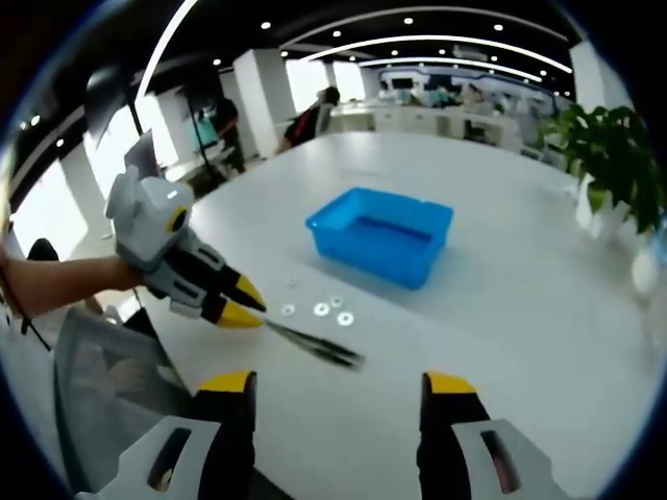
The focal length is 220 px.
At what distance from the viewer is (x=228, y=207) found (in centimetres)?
53.8

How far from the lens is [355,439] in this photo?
0.465 feet

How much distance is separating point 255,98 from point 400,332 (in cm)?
421.0

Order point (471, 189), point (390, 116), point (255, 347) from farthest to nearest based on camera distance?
1. point (390, 116)
2. point (471, 189)
3. point (255, 347)

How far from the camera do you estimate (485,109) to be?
2689 mm

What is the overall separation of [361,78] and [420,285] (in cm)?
665.3

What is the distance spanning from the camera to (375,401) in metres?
0.165

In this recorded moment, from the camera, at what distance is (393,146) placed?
2.326 ft

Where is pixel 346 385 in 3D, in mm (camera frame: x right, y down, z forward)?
(9, 110, 180)

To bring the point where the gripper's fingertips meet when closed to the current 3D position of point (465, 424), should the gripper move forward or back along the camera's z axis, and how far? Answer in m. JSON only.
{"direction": "back", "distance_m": 0.078}

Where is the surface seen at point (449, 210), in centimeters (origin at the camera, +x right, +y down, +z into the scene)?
(15.3, -7.3, 26.3)

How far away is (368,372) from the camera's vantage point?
187mm

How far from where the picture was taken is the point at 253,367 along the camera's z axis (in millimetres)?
206

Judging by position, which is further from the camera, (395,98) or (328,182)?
(395,98)

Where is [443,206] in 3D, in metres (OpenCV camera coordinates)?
(0.146, -0.080, 0.268)

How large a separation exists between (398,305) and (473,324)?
0.289 ft

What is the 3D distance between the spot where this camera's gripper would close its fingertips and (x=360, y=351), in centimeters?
8.4

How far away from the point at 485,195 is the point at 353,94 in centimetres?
620.1

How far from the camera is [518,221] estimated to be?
30.3cm

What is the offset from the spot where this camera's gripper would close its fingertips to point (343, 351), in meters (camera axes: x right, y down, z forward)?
(0.003, 0.023, 0.081)

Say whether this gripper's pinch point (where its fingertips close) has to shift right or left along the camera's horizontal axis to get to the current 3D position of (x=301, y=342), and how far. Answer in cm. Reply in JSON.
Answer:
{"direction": "left", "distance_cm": 4.0}

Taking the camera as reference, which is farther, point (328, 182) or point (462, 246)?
point (328, 182)

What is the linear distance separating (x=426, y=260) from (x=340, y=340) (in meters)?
0.120

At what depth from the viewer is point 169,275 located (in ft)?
0.540

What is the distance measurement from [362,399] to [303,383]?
2.25 inches

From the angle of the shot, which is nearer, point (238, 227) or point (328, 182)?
point (238, 227)

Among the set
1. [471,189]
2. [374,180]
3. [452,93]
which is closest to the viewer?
[471,189]
